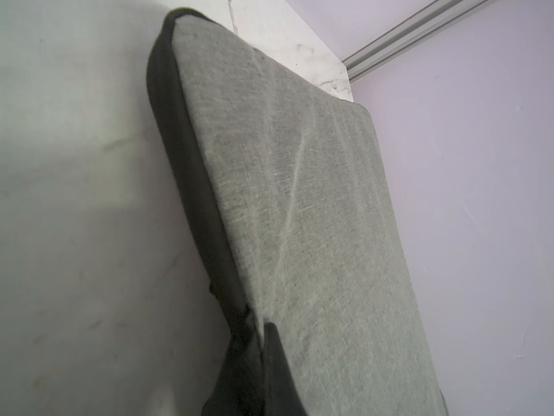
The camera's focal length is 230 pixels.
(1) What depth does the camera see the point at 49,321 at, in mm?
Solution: Approximately 64 mm.
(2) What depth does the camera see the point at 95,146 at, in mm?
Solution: Approximately 82 mm.
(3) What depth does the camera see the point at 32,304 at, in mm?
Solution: Approximately 62 mm.
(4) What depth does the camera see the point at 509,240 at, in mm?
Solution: Approximately 361 mm.
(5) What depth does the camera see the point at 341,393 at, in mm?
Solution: Approximately 124 mm.
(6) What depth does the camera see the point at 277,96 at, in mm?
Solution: Approximately 132 mm.
